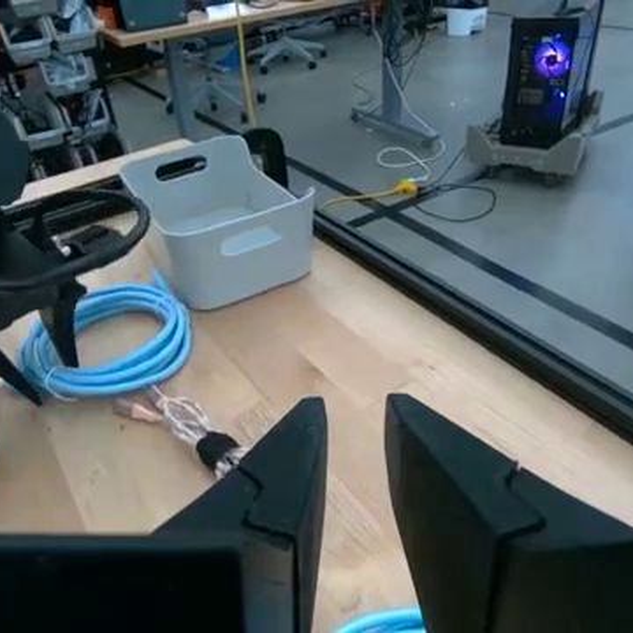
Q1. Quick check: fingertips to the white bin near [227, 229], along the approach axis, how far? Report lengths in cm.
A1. Estimated 35.1cm.

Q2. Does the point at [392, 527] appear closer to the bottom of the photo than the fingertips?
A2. Yes.

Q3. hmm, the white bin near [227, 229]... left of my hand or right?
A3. The white bin near [227, 229]? left.

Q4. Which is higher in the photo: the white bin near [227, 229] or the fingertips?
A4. In the photo, the white bin near [227, 229] appears higher than the fingertips.

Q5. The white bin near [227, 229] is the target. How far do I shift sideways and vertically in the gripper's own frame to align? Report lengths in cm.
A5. Go 6.7cm left and 3.6cm down.

